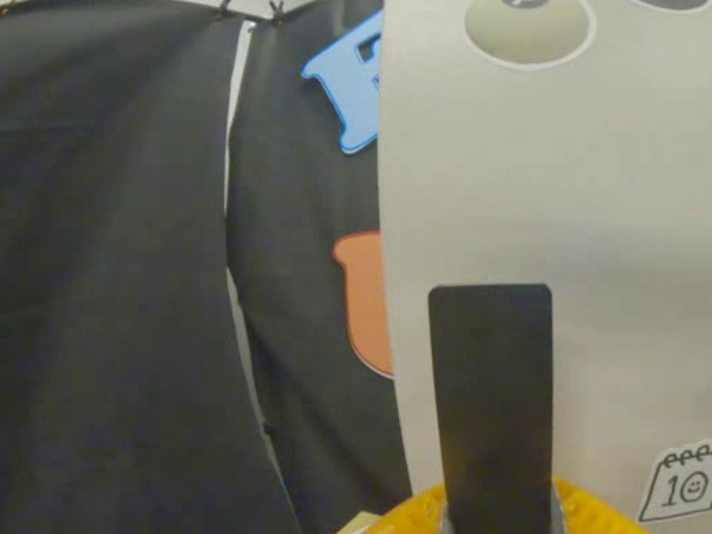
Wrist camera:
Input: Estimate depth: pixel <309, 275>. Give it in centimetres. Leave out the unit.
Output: 98.5
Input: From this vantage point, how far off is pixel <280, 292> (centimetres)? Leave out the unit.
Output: 102.8
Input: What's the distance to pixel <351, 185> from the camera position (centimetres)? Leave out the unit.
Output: 93.6
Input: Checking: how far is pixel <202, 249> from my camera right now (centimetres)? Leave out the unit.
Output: 100.9
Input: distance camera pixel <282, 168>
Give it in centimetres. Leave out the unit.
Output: 103.9
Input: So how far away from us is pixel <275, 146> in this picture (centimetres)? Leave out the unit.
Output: 105.4
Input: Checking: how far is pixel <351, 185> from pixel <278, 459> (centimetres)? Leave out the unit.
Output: 80.9
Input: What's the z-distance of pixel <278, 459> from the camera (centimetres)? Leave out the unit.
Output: 106.4
